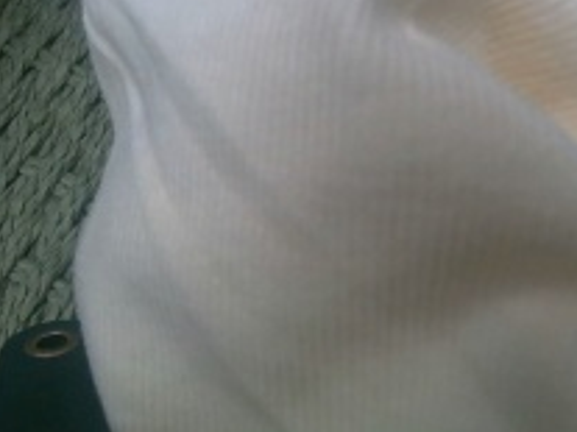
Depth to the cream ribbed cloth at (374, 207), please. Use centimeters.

6.0cm

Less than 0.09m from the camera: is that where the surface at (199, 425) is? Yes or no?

Yes

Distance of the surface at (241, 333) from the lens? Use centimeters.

6.4cm

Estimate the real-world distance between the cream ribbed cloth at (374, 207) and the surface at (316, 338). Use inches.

0.6in

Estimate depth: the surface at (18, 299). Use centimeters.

14.5cm

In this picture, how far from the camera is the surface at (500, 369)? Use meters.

0.063m

